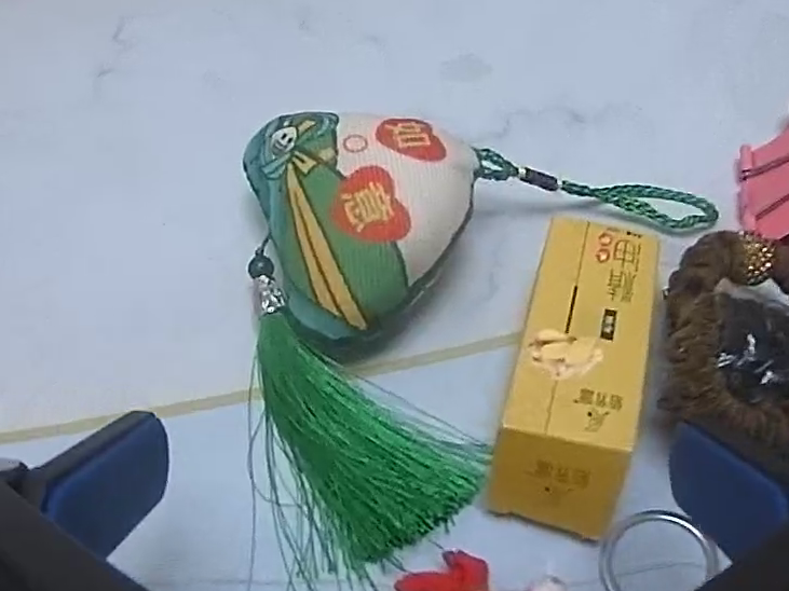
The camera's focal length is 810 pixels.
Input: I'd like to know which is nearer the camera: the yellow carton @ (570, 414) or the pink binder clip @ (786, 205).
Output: The yellow carton is closer to the camera.
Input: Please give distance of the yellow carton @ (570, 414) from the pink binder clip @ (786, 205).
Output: Around 0.118 m.
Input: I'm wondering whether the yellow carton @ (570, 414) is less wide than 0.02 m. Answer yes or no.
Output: No.
